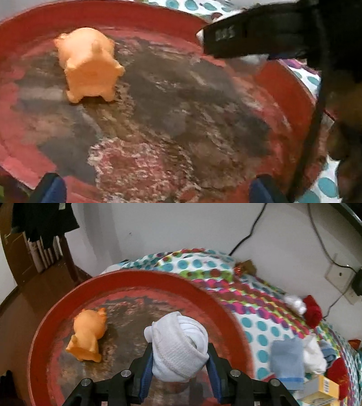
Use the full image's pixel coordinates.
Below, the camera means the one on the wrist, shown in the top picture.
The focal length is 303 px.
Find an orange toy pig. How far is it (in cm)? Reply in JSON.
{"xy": [91, 64], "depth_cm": 23.8}
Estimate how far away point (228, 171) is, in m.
0.226
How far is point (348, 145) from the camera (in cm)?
12.7
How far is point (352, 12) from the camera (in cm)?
9.0
